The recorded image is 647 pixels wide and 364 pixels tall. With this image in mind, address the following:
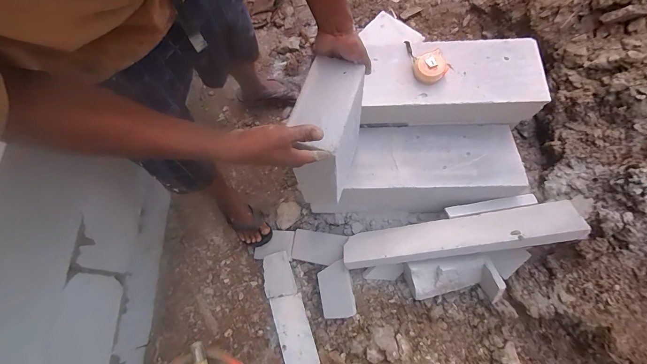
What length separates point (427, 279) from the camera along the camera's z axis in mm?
860

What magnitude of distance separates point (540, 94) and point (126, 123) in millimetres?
911

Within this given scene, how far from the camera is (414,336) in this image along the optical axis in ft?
3.121

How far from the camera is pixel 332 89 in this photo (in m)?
0.568

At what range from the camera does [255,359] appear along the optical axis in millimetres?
956

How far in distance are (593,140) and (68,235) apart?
51.77 inches

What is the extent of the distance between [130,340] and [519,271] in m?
1.144

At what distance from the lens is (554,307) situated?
0.832 m

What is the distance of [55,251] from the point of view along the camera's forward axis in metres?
0.595

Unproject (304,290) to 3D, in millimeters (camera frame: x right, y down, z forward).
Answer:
(-66, 368, 1019)

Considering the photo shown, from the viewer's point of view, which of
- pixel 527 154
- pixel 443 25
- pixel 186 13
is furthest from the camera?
pixel 443 25

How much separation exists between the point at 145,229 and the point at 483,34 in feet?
4.708

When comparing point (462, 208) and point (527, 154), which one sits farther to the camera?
point (527, 154)

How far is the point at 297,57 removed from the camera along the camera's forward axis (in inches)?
55.26

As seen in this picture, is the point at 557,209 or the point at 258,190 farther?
the point at 258,190

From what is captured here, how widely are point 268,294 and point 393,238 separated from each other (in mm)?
459

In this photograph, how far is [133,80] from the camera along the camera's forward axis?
488 mm

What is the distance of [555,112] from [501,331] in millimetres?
684

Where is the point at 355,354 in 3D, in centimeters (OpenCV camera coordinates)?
(9.8, 53.5, 93.4)

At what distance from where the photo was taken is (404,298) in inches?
36.57

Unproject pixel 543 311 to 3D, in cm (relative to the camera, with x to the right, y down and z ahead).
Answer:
(61.7, 36.2, 84.3)

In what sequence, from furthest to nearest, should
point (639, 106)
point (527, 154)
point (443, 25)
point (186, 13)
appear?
point (443, 25), point (527, 154), point (639, 106), point (186, 13)

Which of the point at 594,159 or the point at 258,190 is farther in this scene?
the point at 258,190
